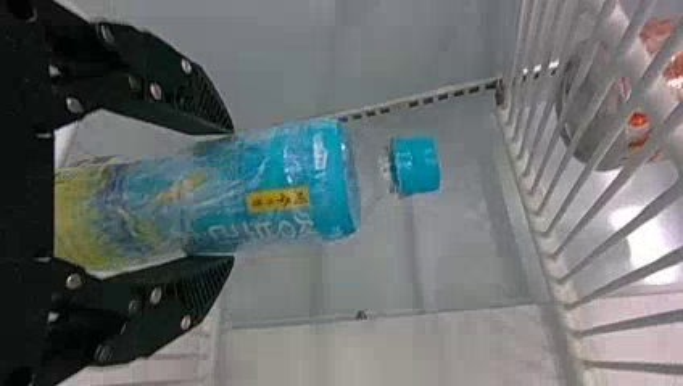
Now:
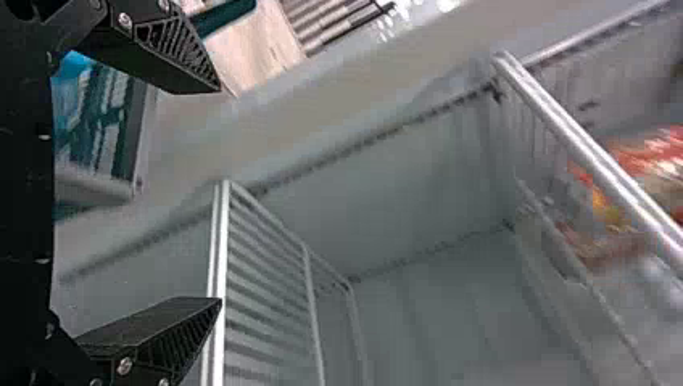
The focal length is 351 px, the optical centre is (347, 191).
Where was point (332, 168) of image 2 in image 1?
out of view
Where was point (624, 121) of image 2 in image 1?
out of view
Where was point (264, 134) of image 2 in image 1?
out of view
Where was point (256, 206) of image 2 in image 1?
out of view
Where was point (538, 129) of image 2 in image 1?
out of view
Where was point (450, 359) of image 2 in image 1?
[350, 283]
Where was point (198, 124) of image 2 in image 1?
out of view
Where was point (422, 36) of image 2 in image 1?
out of view
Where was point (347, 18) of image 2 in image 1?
out of view
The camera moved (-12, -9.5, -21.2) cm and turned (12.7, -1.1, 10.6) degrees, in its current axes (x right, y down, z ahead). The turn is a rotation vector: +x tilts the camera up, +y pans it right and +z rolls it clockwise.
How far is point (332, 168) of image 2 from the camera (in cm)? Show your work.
In image 1: out of view, so can't triangulate
Estimated depth ~ 38.5 cm
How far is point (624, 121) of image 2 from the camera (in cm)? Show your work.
In image 1: out of view, so can't triangulate
Estimated depth ~ 42.2 cm
